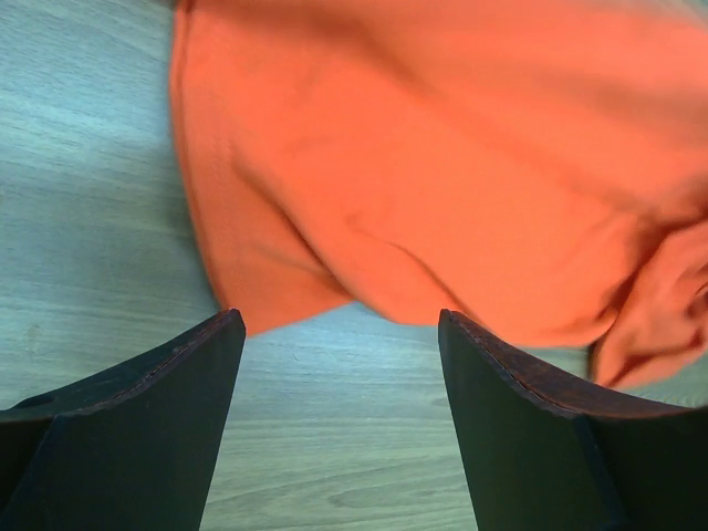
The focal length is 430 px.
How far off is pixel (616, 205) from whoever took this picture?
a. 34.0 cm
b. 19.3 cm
a
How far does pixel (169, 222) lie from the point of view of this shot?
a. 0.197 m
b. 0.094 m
a
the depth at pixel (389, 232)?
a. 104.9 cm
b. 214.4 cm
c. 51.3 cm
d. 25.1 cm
d
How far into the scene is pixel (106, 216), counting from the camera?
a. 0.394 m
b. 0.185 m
b
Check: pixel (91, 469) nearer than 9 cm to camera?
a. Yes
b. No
a
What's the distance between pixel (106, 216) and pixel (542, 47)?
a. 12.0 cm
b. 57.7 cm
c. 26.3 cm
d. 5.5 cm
c
